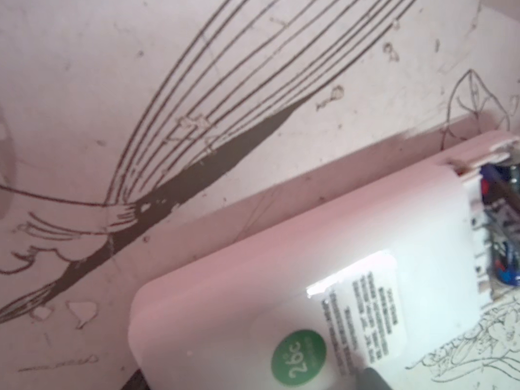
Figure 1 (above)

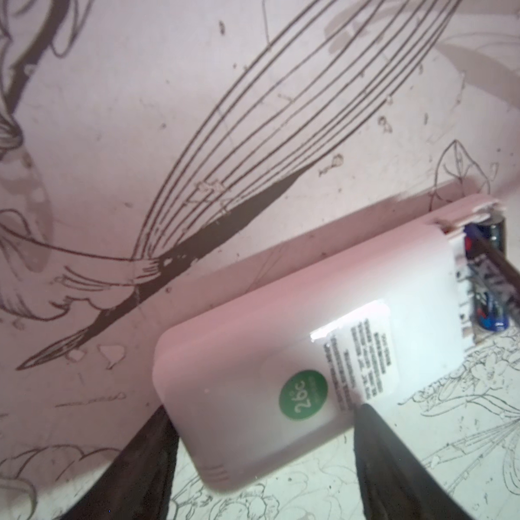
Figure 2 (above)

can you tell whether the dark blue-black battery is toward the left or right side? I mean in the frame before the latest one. right
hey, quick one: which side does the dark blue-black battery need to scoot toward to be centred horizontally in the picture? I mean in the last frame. left
